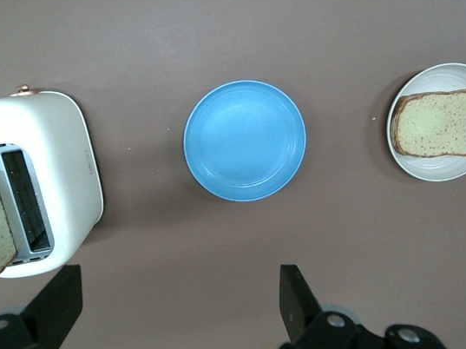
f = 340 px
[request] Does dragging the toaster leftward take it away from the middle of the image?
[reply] yes
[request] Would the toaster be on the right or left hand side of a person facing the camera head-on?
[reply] right
